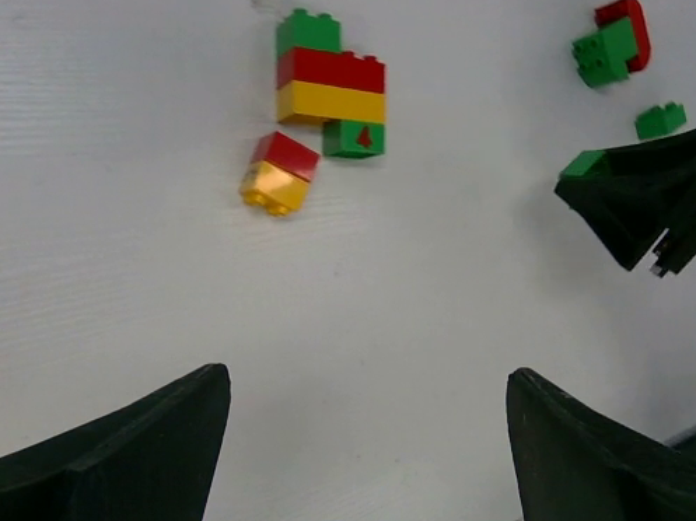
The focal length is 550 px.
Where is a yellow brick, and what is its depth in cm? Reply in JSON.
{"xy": [303, 102], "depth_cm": 32.5}
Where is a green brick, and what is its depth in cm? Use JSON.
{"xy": [315, 32], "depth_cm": 32.4}
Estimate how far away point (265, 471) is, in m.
0.38
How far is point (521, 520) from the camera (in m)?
0.51
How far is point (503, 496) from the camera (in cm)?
49.5
